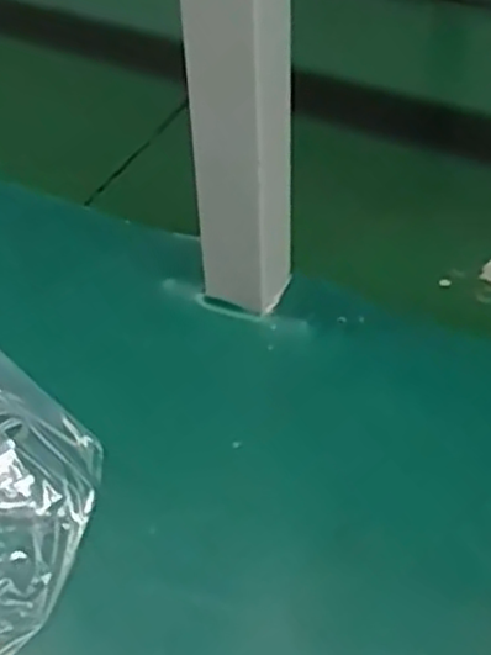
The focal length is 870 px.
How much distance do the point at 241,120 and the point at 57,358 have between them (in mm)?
195

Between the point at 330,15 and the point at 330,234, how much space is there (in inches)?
13.50

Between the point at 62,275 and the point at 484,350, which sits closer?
the point at 484,350

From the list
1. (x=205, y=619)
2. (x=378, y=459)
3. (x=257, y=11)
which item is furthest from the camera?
(x=378, y=459)

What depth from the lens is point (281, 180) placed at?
455 mm

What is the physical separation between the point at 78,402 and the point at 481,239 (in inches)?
10.66

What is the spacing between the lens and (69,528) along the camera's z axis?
41.7 cm

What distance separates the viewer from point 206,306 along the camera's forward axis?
0.514m

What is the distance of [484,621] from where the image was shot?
39.0 centimetres

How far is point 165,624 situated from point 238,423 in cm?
10.7

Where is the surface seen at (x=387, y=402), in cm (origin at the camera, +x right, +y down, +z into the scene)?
(7.5, 3.9, 46.4)

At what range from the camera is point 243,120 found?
0.403 meters

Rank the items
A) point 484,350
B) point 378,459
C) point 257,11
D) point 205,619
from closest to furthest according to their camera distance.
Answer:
point 257,11, point 205,619, point 378,459, point 484,350

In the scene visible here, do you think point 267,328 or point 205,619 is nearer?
point 205,619

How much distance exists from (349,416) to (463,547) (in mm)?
87

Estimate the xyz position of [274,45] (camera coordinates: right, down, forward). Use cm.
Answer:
(1.3, -12.9, 38.9)

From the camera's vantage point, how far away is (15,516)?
427 millimetres

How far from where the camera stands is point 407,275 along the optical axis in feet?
1.743

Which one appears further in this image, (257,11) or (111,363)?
(111,363)

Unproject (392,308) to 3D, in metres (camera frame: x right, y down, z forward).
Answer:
(0.086, -0.011, 0.510)

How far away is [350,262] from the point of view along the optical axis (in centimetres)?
53.1

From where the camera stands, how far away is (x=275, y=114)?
0.419 meters

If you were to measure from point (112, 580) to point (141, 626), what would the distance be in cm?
2.4
